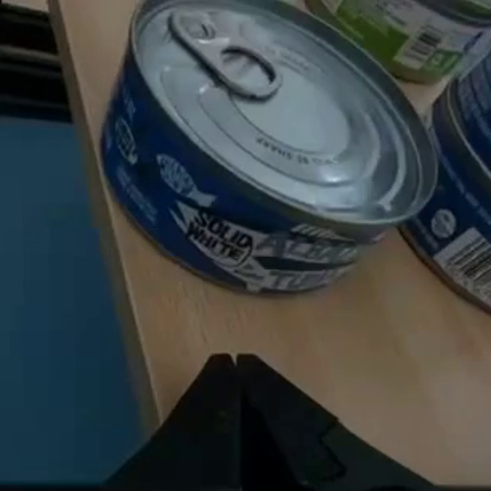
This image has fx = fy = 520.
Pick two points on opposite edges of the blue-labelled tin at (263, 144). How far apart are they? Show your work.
Actual size ≈ 8.2 cm
Opposite edges: (109, 103), (433, 191)
Size in the image = sqrt((433 - 109)^2 + (191 - 103)^2) = 336 px
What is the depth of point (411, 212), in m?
0.119
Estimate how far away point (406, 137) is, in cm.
13.8
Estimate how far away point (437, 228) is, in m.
0.162
